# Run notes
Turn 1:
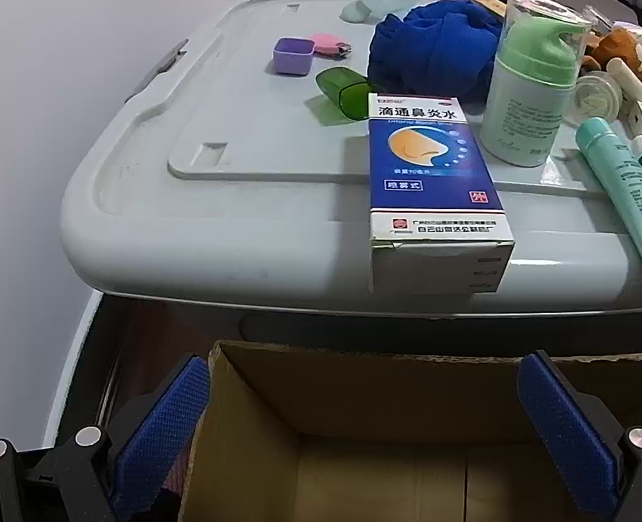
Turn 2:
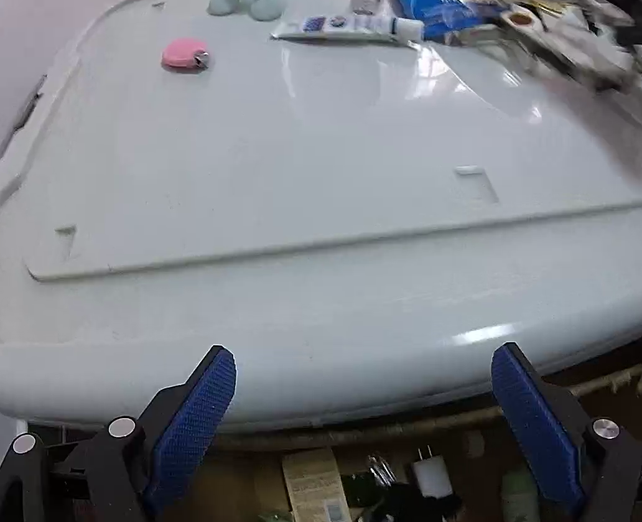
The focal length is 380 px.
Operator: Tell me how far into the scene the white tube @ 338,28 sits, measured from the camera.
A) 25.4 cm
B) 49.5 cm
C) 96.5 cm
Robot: A
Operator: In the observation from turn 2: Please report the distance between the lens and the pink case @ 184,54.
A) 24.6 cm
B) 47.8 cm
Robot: A
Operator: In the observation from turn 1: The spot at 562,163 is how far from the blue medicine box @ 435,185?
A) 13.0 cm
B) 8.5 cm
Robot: A
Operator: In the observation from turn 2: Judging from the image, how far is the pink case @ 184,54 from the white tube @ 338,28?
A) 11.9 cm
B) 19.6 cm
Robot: A
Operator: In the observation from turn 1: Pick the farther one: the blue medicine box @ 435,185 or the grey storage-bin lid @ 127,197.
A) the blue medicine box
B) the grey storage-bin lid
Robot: B
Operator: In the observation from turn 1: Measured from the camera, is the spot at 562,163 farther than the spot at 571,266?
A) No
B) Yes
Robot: B
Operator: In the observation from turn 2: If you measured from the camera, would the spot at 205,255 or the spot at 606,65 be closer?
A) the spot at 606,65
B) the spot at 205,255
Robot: B
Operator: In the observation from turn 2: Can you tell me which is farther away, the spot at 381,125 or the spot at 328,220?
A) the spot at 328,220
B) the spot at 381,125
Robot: B
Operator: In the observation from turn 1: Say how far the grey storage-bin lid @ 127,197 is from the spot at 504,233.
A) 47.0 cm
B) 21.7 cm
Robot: B
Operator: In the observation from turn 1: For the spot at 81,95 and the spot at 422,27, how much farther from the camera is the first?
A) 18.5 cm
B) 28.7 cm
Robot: A
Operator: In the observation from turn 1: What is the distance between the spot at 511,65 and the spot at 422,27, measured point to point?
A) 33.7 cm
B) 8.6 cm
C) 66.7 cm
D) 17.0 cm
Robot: B
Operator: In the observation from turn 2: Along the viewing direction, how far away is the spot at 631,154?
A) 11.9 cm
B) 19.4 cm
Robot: B
